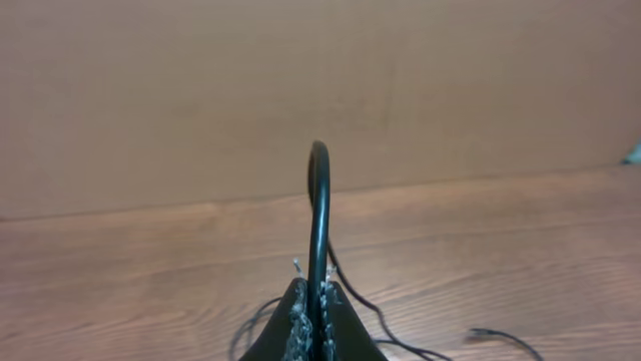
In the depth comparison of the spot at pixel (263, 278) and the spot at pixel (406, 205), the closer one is the spot at pixel (263, 278).
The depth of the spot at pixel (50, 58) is 20 inches.
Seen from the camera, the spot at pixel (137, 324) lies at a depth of 21 inches.
